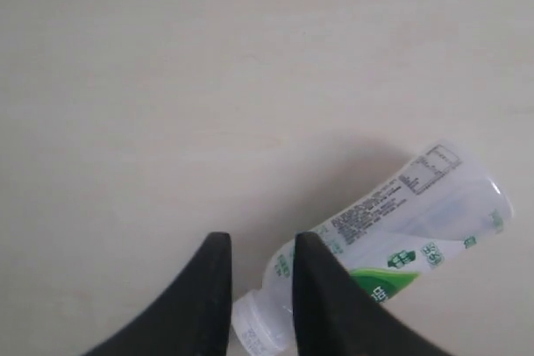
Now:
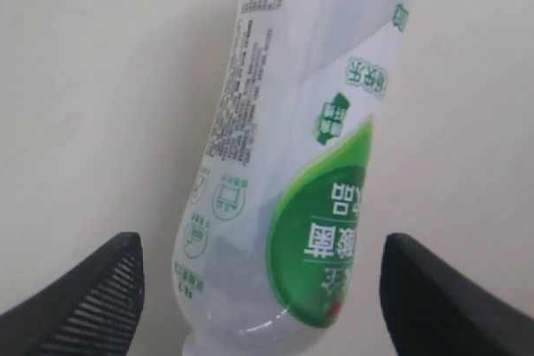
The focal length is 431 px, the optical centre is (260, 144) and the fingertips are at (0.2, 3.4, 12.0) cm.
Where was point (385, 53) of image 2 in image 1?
[449, 252]
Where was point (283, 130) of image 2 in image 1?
[376, 245]
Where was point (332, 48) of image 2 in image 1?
[423, 230]
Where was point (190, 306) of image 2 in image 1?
[273, 278]
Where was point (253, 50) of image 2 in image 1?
[391, 200]
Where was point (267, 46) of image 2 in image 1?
[398, 205]
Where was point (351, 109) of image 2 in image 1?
[413, 262]
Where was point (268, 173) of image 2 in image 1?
[354, 256]
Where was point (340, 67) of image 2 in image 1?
[422, 241]
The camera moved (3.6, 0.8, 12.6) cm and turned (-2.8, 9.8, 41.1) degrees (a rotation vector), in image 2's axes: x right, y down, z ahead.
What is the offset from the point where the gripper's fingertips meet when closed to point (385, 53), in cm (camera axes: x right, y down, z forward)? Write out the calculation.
In image 1: (449, 252)
Lens distortion: small
Without the rotation = (449, 252) rotated by (2.8, -9.8, -41.1) degrees = (387, 110)
Shift in y = 110 - 53 = 57 px
Pixels from centre = 110 - 144 = -34 px
Depth = (focal length * move down - pixels from centre * move ahead) / shift = (431 * 0.8 - (-34) * 12.6) / 57 = (344.8 - (-428.4)) / 57 = 773.2 / 57 = 13.6 cm
Right of the camera = (x - centre x) * depth / focal length = (385 - 260) * 13.6 / 431 = 3.9 cm
Down from the camera = (y - centre y) * depth / focal length = (53 - 144) * 13.6 / 431 = -2.9 cm
From the fingertips = (right, down, depth) - fingertips = (3.9, -2.9, 13.6) - (0.2, 3.4, 12.0) = (3.7, -6.3, 1.6) cm
Between the fingers? no
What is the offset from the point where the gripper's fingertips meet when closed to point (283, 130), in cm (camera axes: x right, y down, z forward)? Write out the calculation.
In image 1: (376, 245)
Lens distortion: small
Without the rotation = (376, 245) rotated by (2.8, -9.8, -41.1) degrees = (334, 150)
Shift in x = 334 - 283 = 51 px
Pixels from centre = 334 - 260 = 74 px
Depth = (focal length * move right - pixels from centre * move ahead) / shift = (431 * 3.6 - 74 * 12.6) / 51 = (1551.6 - 932.4) / 51 = 619.2 / 51 = 12.1 cm
Right of the camera = (x - centre x) * depth / focal length = (283 - 260) * 12.1 / 431 = 0.6 cm
Down from the camera = (y - centre y) * depth / focal length = (130 - 144) * 12.1 / 431 = -0.4 cm
From the fingertips = (right, down, depth) - fingertips = (0.6, -0.4, 12.1) - (0.2, 3.4, 12.0) = (0.4, -3.8, 0.1) cm
Between the fingers? no
